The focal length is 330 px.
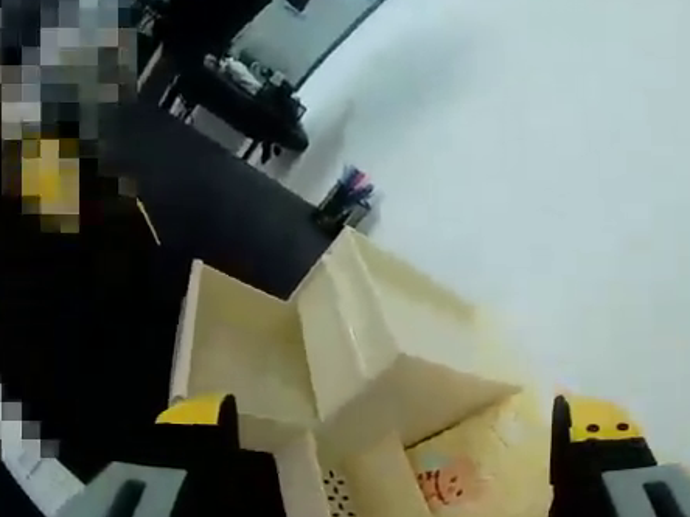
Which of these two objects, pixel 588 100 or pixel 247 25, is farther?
pixel 247 25

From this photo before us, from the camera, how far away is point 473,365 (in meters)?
0.224

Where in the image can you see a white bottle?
(11, 444)

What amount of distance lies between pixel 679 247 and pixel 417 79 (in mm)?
838

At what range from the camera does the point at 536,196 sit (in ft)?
1.293

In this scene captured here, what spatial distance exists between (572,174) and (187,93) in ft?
3.896

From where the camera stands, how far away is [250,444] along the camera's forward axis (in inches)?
8.12

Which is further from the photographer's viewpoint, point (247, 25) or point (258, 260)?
point (247, 25)

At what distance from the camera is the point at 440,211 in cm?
54.1

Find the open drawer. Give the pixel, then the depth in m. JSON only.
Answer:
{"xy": [232, 343], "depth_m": 0.262}

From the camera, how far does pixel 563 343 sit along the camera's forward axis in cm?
28.9

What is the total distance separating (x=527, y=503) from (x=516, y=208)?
1.236 ft

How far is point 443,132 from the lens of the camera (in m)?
0.635

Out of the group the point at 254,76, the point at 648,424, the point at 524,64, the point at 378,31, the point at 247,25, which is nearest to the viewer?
the point at 648,424

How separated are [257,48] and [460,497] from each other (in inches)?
103.80

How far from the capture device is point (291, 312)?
0.971 feet

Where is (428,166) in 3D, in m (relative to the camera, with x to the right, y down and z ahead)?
(0.162, -0.184, 0.624)

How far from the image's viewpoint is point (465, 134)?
578 mm

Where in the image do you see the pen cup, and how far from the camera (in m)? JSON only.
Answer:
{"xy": [348, 196], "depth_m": 0.657}

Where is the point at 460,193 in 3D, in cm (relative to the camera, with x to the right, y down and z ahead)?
(19.2, -11.0, 52.0)
